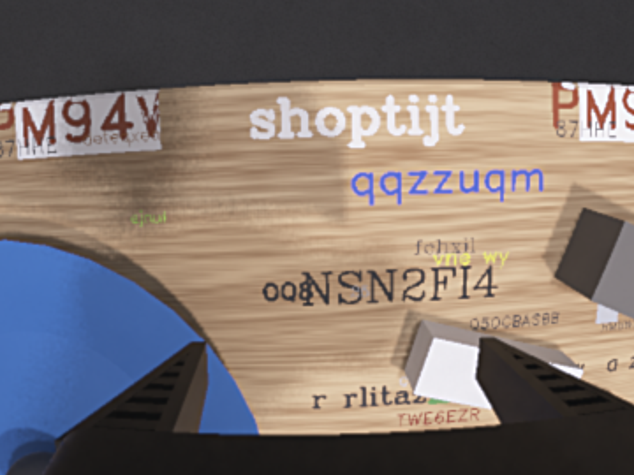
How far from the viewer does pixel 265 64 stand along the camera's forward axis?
0.89 meters

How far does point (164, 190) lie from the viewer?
23.3 cm

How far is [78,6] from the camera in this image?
2.800 ft

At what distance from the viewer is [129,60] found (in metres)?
0.88

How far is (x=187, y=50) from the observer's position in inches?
34.57

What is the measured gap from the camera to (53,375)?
0.796ft

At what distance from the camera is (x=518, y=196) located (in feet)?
0.78

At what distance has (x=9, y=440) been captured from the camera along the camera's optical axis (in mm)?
249

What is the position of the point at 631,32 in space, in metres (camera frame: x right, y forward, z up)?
(0.571, 0.898, 0.362)

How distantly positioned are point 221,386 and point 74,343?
71 millimetres

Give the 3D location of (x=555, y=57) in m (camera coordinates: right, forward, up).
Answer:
(0.411, 0.903, 0.303)
